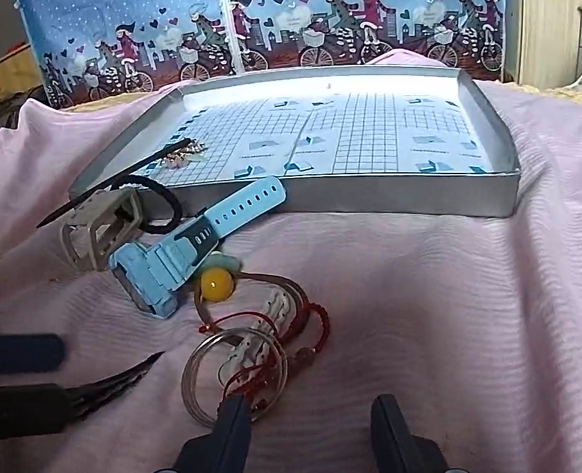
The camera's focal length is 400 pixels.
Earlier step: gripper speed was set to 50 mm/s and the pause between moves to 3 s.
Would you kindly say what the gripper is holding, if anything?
It isn't holding anything.

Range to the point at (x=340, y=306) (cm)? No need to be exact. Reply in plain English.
I'd estimate 18 cm.

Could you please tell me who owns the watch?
The photo can't show that.

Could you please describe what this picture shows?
A shallow grey tray with a grid-patterned base sits on a pink cloth, with a light blue watch, bracelets and other small accessories in front of it and gripper fingers at the bottom edge.

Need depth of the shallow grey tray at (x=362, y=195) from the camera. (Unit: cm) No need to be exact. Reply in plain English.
I'd say 24 cm.

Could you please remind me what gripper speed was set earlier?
50 mm/s

